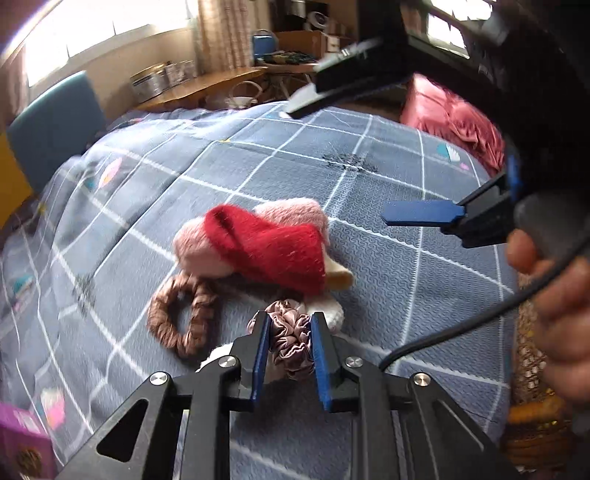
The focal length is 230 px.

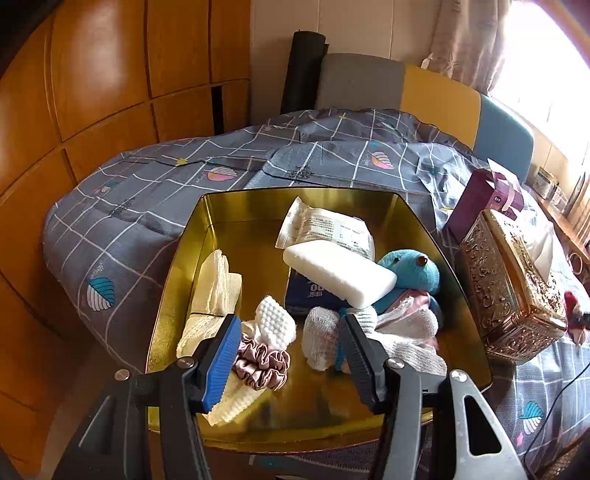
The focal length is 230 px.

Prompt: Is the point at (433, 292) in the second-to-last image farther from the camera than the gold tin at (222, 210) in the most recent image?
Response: no

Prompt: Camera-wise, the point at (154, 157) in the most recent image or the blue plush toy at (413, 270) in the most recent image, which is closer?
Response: the blue plush toy at (413, 270) in the most recent image

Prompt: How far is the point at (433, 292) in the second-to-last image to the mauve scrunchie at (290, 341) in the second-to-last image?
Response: about 13.6 cm

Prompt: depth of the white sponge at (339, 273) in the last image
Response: about 17.9 cm

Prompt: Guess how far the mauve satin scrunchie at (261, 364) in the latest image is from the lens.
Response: about 13.8 cm

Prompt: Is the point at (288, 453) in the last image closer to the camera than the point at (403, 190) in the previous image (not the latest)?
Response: yes

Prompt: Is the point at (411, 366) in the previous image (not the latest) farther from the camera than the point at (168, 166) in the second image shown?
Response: no

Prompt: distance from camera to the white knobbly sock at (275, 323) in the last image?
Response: about 16.3 cm

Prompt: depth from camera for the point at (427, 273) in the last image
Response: about 17.8 cm

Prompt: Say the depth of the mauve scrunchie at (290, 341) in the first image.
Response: about 11.7 cm

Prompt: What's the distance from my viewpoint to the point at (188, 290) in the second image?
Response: about 22.6 cm

